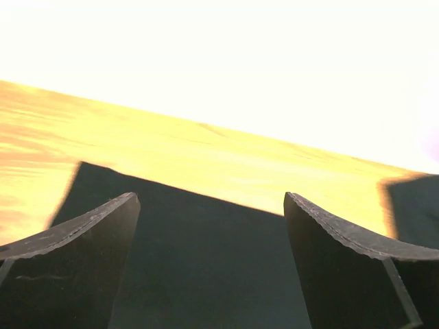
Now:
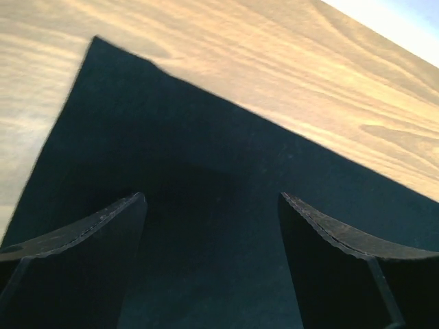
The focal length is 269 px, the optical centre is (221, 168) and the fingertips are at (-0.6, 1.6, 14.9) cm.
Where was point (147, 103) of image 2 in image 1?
[110, 190]
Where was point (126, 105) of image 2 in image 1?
[98, 193]
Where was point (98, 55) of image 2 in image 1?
[83, 170]
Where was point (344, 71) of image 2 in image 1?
[234, 156]
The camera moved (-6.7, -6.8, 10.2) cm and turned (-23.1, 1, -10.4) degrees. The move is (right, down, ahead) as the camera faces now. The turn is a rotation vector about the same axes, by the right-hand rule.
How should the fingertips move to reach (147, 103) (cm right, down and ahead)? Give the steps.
Same point in image 1: (110, 190)
Lens distortion: small
With the camera's turn undone = (110, 190) rotated by (23.1, -1, 10.4) degrees = (105, 56)
Parallax in y = 56 - 103 = -47 px
Pixels from centre = 56 - 168 = -112 px
Depth = (focal length * move down - pixels from centre * move ahead) / parallax = (269 * (-6.8) - (-112) * 10.2) / (-47) = (-1829.2 - (-1142.4)) / (-47) = -686.8 / (-47) = 14.6 cm
Right of the camera = (x - centre x) * depth / focal length = (147 - 221) * 14.6 / 269 = -4.0 cm
Down from the camera = (y - centre y) * depth / focal length = (103 - 168) * 14.6 / 269 = -3.5 cm
Offset = (right, down, depth) - fingertips = (-4.0, -3.5, 14.6) - (-0.6, 1.6, 14.9) = (-3.4, -5.1, -0.3) cm
Is that point where the fingertips would close? no
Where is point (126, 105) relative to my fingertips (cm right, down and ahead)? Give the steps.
Same point in image 1: (98, 193)
Lens distortion: small
With the camera's turn undone = (98, 193) rotated by (23.1, -1, 10.4) degrees = (92, 56)
Parallax in y = 56 - 105 = -49 px
Pixels from centre = 56 - 168 = -112 px
Depth = (focal length * move down - pixels from centre * move ahead) / parallax = (269 * (-6.8) - (-112) * 10.2) / (-49) = (-1829.2 - (-1142.4)) / (-49) = -686.8 / (-49) = 14.0 cm
Right of the camera = (x - centre x) * depth / focal length = (126 - 221) * 14.0 / 269 = -4.9 cm
Down from the camera = (y - centre y) * depth / focal length = (105 - 168) * 14.0 / 269 = -3.3 cm
Offset = (right, down, depth) - fingertips = (-4.9, -3.3, 14.0) - (-0.6, 1.6, 14.9) = (-4.3, -4.9, -0.9) cm
Is that point where the fingertips would close? no
